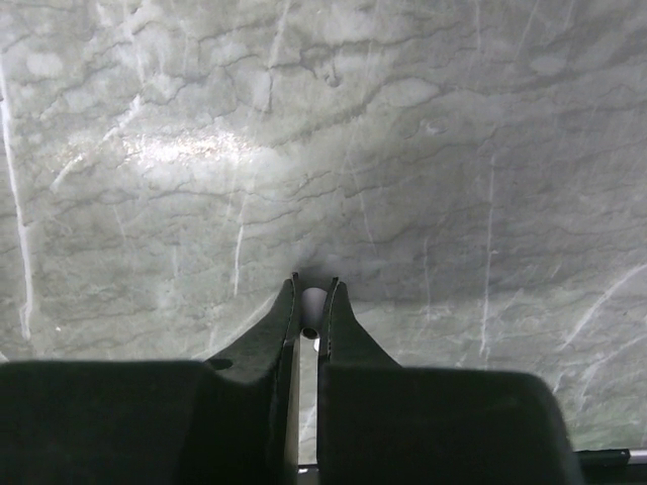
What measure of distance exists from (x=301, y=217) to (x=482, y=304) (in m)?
0.080

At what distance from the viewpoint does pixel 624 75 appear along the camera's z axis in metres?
0.113

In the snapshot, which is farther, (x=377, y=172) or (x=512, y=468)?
(x=377, y=172)

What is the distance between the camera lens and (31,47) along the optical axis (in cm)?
10.9

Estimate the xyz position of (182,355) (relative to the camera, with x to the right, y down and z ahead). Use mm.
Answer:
(-64, 50, 171)

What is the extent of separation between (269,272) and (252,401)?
0.103 meters

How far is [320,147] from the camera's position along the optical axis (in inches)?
4.87

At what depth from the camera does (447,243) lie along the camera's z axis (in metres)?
0.142

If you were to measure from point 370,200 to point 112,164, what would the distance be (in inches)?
3.31

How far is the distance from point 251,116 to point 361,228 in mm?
52

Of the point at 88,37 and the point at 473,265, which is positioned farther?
the point at 473,265

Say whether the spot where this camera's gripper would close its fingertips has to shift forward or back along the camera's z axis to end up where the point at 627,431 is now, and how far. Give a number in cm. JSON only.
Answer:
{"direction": "forward", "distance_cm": 5.0}

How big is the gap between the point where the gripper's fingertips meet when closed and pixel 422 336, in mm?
51

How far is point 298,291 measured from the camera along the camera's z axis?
0.130m

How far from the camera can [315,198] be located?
0.133 metres

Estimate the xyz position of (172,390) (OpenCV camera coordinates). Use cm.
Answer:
(-1.3, 1.2, 3.2)

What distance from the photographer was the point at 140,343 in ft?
0.548

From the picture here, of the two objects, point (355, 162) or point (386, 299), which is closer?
point (355, 162)

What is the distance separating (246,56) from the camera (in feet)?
0.362

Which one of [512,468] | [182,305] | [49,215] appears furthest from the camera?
[182,305]

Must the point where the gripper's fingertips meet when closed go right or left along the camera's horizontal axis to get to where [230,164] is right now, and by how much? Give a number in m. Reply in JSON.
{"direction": "left", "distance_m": 0.026}

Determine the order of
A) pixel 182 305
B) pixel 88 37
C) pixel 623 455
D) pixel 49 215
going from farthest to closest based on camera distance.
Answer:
pixel 623 455 > pixel 182 305 > pixel 49 215 > pixel 88 37

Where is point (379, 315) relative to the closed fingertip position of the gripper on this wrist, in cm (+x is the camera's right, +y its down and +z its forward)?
(2.5, 1.2, 1.0)

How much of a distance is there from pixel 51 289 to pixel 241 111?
0.346 feet

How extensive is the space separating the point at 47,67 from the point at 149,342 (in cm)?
10.7

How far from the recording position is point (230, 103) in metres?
0.117

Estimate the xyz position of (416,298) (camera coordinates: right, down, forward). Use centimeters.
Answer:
(3.3, 2.3, 15.5)
